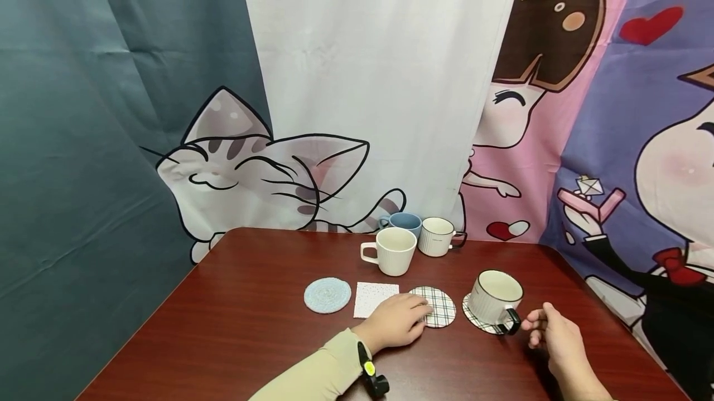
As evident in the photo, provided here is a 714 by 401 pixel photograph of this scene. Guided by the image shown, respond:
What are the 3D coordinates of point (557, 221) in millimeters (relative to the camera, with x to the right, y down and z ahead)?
(537, 60, 702)

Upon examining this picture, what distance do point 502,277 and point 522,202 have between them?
30.2 cm

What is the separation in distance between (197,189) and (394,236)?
1.746 feet

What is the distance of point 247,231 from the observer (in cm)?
83.8

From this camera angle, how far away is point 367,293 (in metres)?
0.606

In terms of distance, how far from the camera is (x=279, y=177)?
72.4 centimetres

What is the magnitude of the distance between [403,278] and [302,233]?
369 mm

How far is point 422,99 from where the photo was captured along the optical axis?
58.4 centimetres

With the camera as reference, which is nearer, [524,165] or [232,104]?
[232,104]

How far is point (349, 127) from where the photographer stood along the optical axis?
0.630m

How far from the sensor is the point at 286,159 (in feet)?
2.233

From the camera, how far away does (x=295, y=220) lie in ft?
2.630

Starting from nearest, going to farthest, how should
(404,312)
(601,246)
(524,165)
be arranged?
(404,312) < (601,246) < (524,165)

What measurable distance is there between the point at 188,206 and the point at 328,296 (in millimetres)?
437

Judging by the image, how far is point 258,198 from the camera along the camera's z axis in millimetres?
778

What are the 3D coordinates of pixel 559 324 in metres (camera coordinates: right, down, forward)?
(0.333, 0.228, 0.432)

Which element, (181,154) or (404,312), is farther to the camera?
(181,154)

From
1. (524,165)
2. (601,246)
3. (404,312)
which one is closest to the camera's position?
(404,312)

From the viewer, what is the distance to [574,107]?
55.7cm

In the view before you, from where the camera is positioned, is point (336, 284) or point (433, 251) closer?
point (336, 284)

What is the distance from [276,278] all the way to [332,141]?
16.30 inches

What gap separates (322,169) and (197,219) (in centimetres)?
36.6

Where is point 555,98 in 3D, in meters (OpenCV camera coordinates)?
(0.422, -0.245, 0.556)
